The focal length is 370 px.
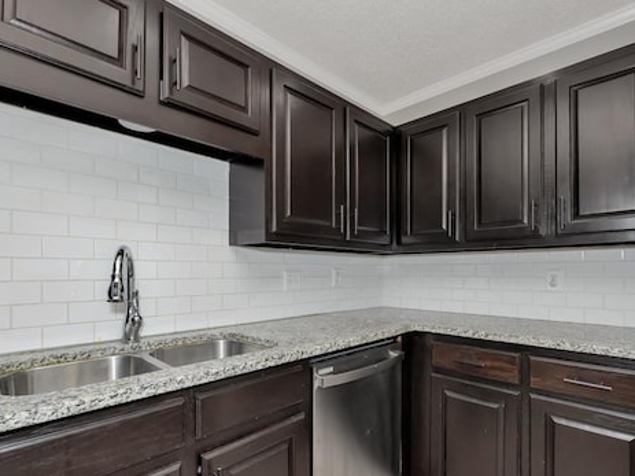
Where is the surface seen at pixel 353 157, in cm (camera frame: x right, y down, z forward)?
(21, -48, 223)

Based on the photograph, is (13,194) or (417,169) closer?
(13,194)

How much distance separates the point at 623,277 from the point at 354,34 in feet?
6.30

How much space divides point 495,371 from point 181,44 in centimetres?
199

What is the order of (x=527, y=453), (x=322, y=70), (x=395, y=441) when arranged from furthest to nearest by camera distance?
1. (x=322, y=70)
2. (x=395, y=441)
3. (x=527, y=453)

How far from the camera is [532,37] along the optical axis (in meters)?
1.96

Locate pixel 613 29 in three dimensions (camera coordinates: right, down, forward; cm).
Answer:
(144, -101, 181)

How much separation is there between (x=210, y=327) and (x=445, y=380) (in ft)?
4.19

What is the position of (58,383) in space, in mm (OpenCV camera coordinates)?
(-946, 534, 1325)

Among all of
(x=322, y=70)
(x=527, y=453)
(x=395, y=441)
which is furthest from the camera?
(x=322, y=70)

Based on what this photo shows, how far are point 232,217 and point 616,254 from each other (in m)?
2.09

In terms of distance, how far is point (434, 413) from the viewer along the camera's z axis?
195 centimetres

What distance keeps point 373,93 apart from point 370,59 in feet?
1.46

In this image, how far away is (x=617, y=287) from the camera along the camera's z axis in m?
1.94

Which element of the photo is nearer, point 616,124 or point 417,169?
point 616,124

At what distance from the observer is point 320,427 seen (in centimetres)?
151

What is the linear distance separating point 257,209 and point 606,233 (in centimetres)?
165

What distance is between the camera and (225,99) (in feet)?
5.20

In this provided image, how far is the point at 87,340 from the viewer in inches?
58.6

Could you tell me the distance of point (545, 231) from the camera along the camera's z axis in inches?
73.4

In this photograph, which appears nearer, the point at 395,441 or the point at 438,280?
the point at 395,441

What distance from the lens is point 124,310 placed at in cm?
160

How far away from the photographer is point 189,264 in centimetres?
183
